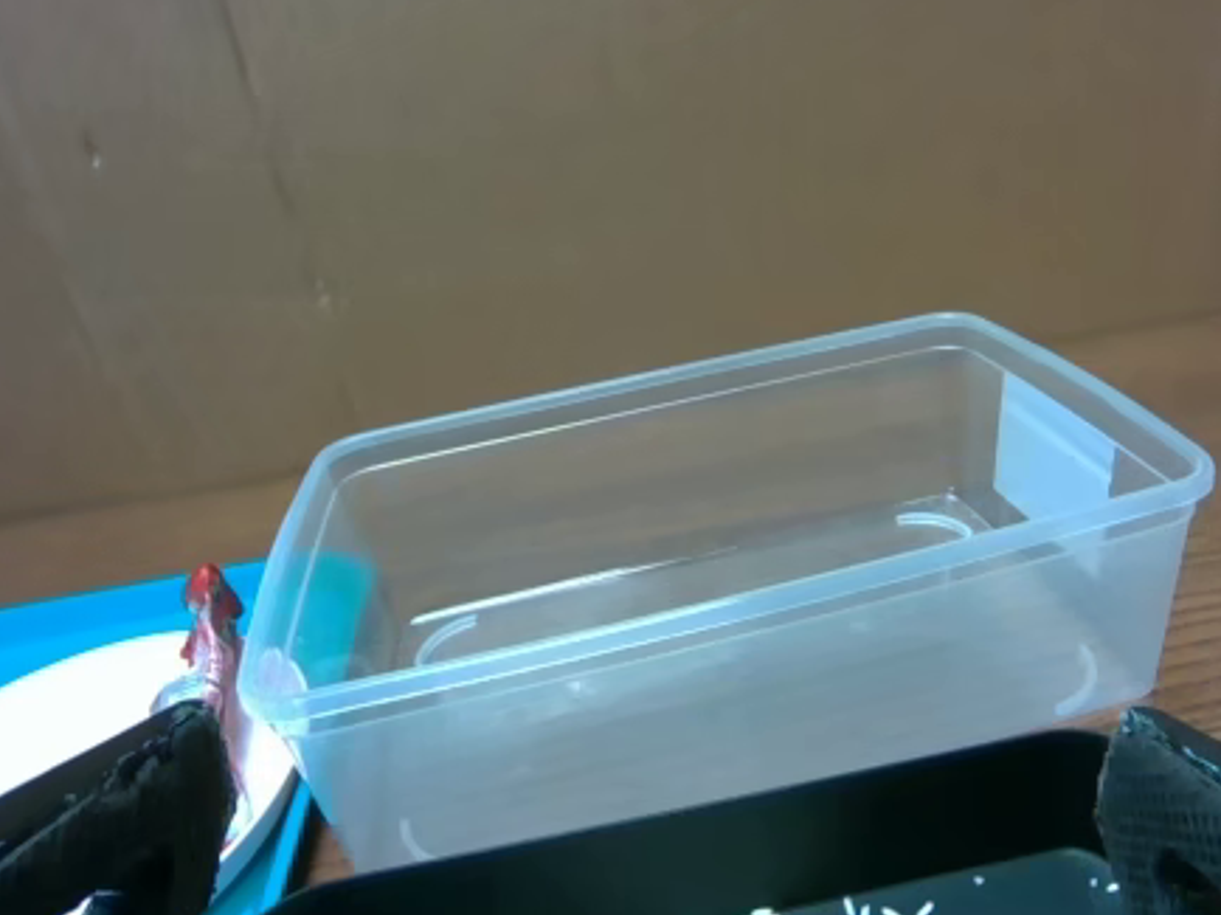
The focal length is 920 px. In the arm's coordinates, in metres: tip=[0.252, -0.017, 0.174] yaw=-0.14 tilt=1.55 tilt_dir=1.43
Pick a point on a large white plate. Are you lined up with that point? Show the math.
Large white plate: at (80, 702)
Where the gripper would land, going straight down: below the picture
Error right in the picture ≈ -0.291 m
Error up in the picture ≈ 0.240 m
Picture right, in the arm's axes = (cos(yaw), sin(yaw)) = (cos(-0.14), sin(-0.14)) = (0.990, -0.140)
Picture up, in the arm's axes = (-sin(yaw), cos(yaw)) = (0.140, 0.990)
Move = error right × picture right + error up × picture up = -0.291 × (0.990, -0.140) + 0.240 × (0.140, 0.990) = (-0.254, 0.278) m
Target = tip + move = (0.252, -0.017) + (-0.254, 0.278) = (-0.002, 0.261) m
Length of the move = √((-0.254)² + 0.278²) = 0.377 m
Lined up (within 0.02 m)? 0.377 ≥ 0.02, so no
